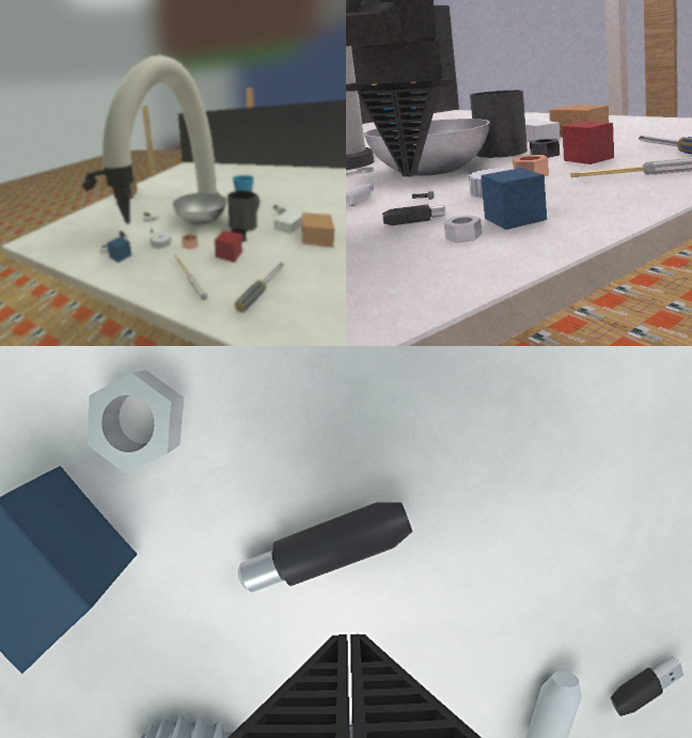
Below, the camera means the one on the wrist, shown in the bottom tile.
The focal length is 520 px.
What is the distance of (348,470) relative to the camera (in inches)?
6.18

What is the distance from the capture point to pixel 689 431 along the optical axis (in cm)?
15.4

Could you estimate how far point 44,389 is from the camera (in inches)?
5.64

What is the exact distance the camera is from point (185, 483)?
0.514 feet

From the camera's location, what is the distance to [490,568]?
0.558 ft

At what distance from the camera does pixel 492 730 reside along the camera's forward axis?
0.196 m

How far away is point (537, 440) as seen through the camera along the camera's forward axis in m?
0.155

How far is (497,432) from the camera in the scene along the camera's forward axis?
0.505 feet

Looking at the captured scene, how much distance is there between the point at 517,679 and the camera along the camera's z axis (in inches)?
7.38
